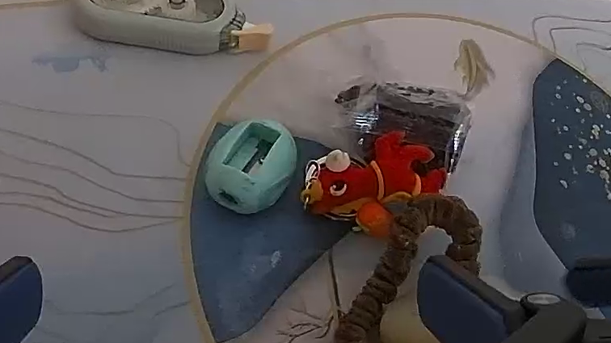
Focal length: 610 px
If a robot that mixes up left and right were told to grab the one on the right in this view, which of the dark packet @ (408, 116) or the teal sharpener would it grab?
the teal sharpener
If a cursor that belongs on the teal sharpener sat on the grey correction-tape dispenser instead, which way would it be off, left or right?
left
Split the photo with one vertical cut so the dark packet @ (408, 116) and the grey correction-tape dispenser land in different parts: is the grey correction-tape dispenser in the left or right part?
left
